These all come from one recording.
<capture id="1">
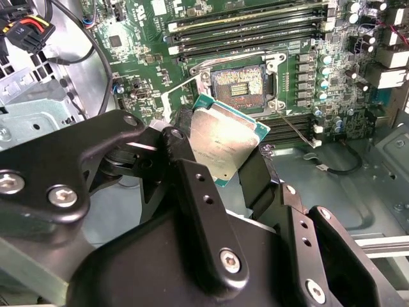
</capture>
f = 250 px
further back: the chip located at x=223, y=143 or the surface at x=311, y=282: chip located at x=223, y=143
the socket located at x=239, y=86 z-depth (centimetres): 28
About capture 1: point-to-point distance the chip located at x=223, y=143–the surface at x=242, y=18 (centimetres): 16
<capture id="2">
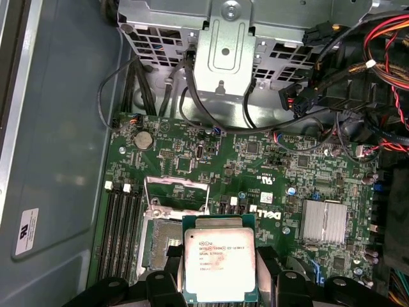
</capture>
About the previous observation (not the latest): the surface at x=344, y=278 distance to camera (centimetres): 9
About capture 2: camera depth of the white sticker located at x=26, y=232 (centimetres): 17
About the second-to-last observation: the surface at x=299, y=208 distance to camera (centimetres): 11
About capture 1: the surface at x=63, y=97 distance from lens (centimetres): 22
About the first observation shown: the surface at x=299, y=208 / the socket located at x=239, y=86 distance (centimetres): 20
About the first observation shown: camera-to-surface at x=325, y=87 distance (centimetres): 28
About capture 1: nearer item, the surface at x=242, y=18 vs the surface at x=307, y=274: surface at x=307, y=274
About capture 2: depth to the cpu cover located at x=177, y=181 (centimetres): 28
